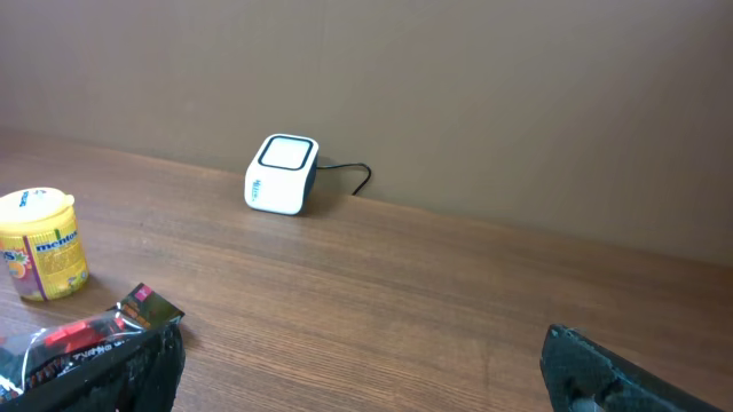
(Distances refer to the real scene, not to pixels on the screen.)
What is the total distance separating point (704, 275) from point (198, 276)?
70.3cm

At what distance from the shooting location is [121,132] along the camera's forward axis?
0.71 m

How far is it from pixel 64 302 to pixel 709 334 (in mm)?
681

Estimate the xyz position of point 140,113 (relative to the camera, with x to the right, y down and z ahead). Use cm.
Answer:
(-41.6, -17.0, 68.9)

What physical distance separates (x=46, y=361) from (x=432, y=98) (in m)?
0.53

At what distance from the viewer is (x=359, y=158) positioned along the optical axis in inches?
25.24

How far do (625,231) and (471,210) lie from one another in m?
0.25

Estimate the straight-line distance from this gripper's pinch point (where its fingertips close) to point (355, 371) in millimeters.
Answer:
246

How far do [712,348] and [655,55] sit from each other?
1.216ft

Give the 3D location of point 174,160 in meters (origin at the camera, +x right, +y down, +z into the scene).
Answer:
(-0.364, -0.085, 0.714)

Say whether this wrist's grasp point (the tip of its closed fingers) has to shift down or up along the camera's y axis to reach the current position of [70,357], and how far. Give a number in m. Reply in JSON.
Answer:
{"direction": "down", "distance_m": 0.075}

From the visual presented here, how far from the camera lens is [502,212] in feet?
2.06

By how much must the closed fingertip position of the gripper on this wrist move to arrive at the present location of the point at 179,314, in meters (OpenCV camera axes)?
(-0.162, 0.062, 0.232)

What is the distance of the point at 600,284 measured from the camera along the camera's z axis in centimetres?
48.8

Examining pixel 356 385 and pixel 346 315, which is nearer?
pixel 356 385

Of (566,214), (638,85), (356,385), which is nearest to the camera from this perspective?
(356,385)

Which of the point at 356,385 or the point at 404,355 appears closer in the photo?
the point at 356,385

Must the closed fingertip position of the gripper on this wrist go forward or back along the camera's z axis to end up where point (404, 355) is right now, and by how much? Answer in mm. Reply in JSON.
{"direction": "forward", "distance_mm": 244}

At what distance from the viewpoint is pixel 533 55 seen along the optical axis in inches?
20.67

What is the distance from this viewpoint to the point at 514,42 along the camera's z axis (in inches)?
20.61

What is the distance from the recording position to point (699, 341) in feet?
1.34

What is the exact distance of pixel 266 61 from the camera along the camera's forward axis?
1.983 ft

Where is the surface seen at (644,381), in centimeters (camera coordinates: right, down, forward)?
(4.9, 3.1, 6.4)

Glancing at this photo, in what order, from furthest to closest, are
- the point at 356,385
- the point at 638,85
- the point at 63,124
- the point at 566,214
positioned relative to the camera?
the point at 63,124 → the point at 566,214 → the point at 638,85 → the point at 356,385

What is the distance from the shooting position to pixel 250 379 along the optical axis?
0.970ft

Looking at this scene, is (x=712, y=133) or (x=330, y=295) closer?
(x=330, y=295)

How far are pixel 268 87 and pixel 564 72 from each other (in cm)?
45.5
